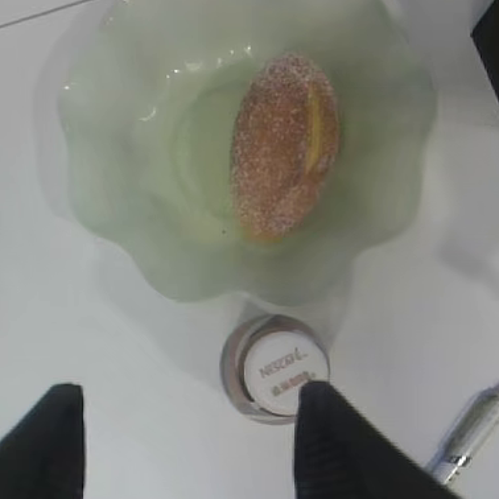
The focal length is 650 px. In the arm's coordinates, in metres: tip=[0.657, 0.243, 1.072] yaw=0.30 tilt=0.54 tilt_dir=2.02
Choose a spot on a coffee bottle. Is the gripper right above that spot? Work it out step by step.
Coffee bottle: pixel (276, 367)
Spot straight below the gripper: (217, 388)
Gap right in the image ≈ 0.024 m
Gap up in the image ≈ 0.011 m
Image right, in the arm's axes = (cos(yaw), sin(yaw)) = (cos(0.30), sin(0.30)) = (0.955, 0.296)
Image up, in the arm's axes = (-sin(yaw), cos(yaw)) = (-0.296, 0.955)
Move = gap right × image right + gap up × image up = 0.024 × (0.955, 0.296) + 0.011 × (-0.296, 0.955) = (0.020, 0.018) m
Goal = tip + move = (0.657, 0.243) + (0.020, 0.018) = (0.677, 0.261) m
Distance to move = √(0.020² + 0.018²) = 0.027 m
Lined up (within 0.02 m)? 0.027 ≥ 0.02, so no
